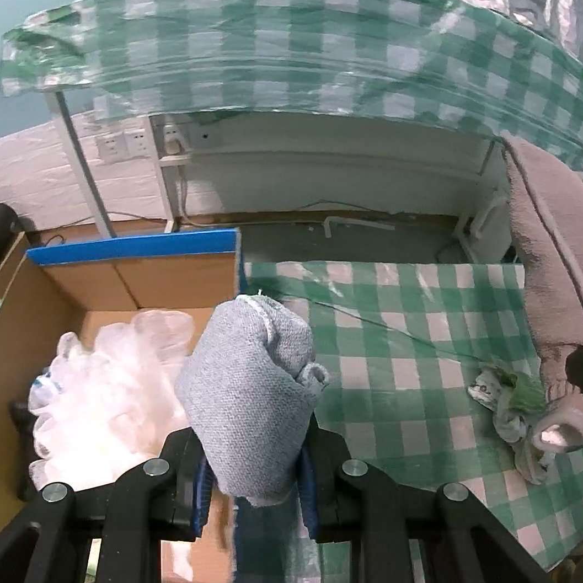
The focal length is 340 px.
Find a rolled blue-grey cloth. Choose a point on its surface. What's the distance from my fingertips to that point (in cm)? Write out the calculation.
Where the fingertips would meet: pixel (252, 403), depth ≈ 13.1 cm
Rolled blue-grey cloth: pixel (251, 385), depth ≈ 8.3 cm
Forward = object depth - fingertip depth = 8.3 - 13.1 = -4.8 cm
Right of the fingertips ≈ 0.0 cm
Down from the fingertips ≈ -1.7 cm
Distance = sqrt(forward^2 + right^2 + down^2) = sqrt((-4.8)^2 + 0.0^2 + (-1.7)^2) = 5.1 cm
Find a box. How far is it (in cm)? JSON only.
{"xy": [55, 297], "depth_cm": 33.3}
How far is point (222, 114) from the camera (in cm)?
66.2
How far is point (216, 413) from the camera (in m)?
0.08
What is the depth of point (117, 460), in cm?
17.8
